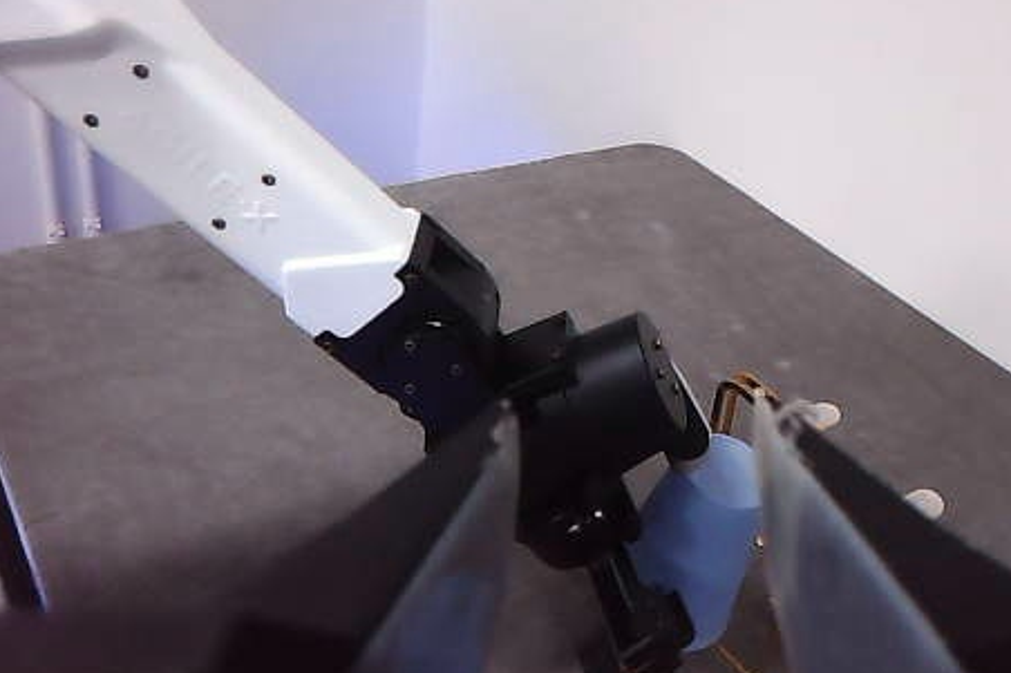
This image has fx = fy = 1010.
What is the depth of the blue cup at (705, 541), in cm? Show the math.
Real size ≈ 5.7 cm
Edges: (643, 521), (749, 556)
Size in pixels = √((749 − 643)² + (556 − 521)²) = 112 px
Distance = focal length × real size ÷ size in pixels = 1010 × 5.7 ÷ 112 = 51.4 cm
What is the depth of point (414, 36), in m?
1.541
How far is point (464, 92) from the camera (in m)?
1.551
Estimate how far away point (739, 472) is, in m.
0.509
